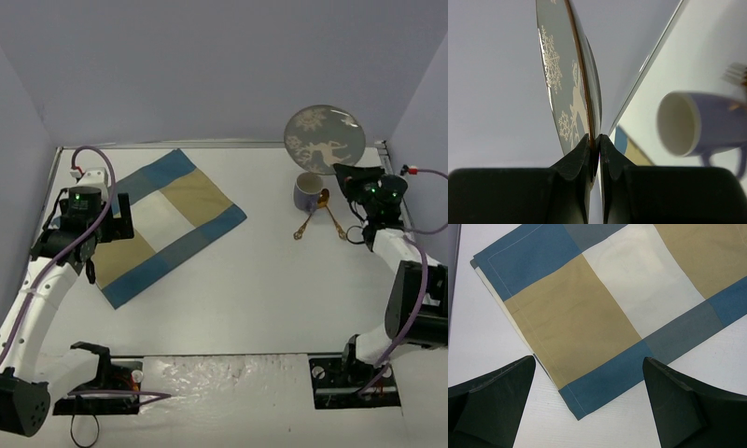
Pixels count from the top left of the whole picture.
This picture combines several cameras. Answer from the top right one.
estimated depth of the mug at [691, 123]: 0.252 meters
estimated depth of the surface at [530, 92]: 0.560 meters
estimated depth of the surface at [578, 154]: 0.097 meters
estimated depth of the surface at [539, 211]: 0.034 meters
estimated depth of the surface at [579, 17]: 0.380 meters
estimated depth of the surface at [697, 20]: 0.332 meters
